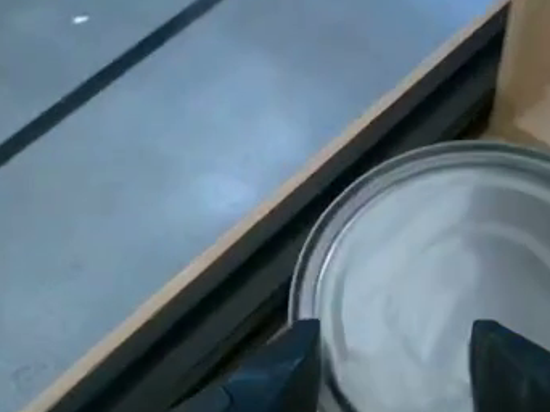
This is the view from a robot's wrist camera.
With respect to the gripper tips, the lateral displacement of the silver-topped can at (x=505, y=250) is 25 mm right.
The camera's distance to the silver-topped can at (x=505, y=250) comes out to 116 mm.
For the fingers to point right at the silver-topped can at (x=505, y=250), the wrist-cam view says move up.
